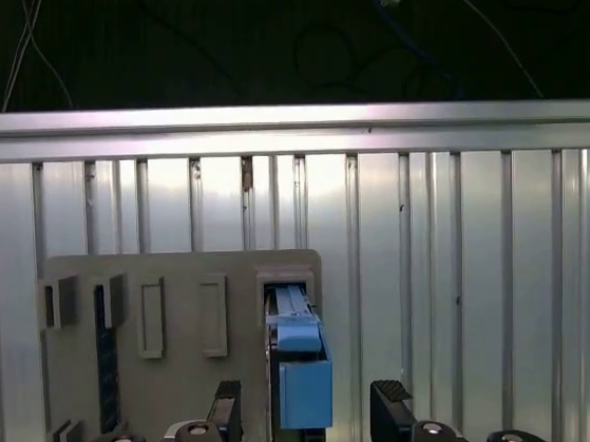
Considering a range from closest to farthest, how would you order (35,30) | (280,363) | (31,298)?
(280,363)
(31,298)
(35,30)

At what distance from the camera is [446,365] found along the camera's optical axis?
32.1 centimetres

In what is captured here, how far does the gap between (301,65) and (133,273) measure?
0.967m

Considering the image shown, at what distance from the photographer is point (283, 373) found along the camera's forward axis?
6.22 inches

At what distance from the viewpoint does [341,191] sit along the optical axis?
1.045ft

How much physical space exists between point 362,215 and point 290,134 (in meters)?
0.082

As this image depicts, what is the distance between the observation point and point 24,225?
308 millimetres

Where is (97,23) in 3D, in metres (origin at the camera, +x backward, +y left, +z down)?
(-1.125, 0.534, -0.534)

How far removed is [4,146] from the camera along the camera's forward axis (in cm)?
30.7

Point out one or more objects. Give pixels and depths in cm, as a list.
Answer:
- disk (299, 375): 15.9 cm
- tray (178, 296): 30.4 cm

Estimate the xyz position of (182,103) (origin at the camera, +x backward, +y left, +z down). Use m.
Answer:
(-1.139, 0.307, -0.318)

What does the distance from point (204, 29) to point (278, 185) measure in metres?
0.980

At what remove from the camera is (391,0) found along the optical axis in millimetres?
1149

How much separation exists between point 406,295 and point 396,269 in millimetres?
22

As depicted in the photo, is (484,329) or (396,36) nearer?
(484,329)

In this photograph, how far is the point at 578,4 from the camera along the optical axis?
1.183m

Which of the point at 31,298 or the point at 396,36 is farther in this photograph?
the point at 396,36

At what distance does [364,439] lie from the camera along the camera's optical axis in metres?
0.317
